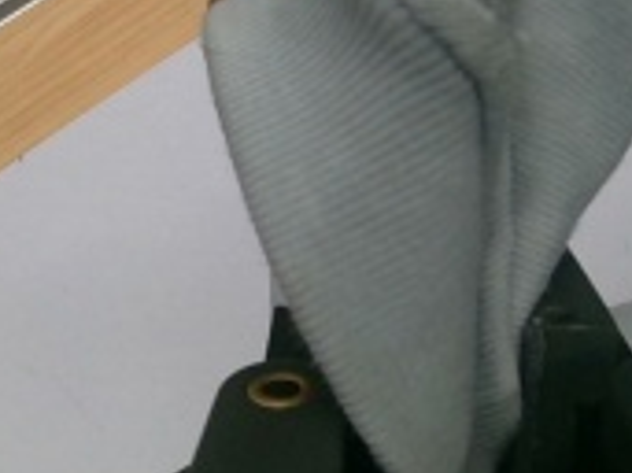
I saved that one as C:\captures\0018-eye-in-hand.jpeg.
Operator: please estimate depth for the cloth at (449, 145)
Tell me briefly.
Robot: Estimated at 7.2 cm.
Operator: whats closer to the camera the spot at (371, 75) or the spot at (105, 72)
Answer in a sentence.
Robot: I'd say the spot at (371, 75).
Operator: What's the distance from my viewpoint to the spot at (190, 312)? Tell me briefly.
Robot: Estimated at 35.5 cm.
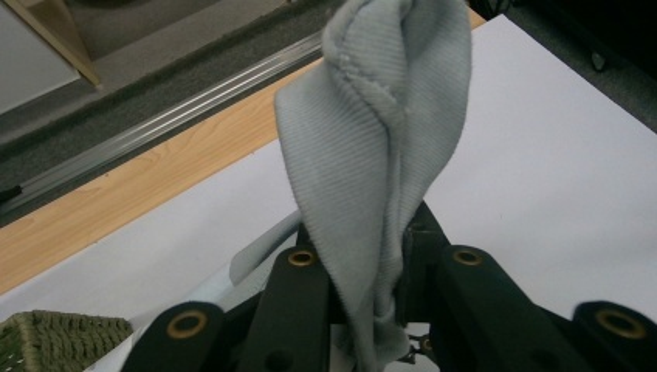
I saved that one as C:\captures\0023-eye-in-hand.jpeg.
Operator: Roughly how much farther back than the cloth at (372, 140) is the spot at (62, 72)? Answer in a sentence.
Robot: It's 110.0 cm deeper.
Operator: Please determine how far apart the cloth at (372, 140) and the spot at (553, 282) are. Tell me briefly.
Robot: Just about 34.1 cm.
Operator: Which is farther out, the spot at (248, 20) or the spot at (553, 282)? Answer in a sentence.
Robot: The spot at (248, 20) is further.
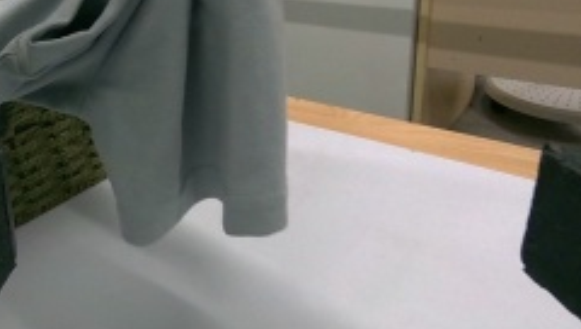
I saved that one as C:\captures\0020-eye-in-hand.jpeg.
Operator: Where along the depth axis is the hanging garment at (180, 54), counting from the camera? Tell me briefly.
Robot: Depth: 21.5 cm.
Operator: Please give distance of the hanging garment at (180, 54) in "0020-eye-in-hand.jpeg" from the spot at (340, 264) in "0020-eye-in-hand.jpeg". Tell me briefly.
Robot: Straight line: 17.3 cm.
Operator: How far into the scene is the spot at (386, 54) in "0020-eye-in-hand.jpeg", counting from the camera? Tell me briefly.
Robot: About 151.9 cm.
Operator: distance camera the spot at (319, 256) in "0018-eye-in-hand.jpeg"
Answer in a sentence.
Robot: The depth is 7.3 cm.
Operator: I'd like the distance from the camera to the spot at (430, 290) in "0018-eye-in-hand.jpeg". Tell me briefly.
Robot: Roughly 7.4 cm.
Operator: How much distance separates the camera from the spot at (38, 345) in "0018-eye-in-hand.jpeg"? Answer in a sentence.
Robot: I'd estimate 35.7 cm.
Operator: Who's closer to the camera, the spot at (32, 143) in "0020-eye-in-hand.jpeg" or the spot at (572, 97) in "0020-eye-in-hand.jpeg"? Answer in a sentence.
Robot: It looks like the spot at (32, 143) in "0020-eye-in-hand.jpeg" is nearer.
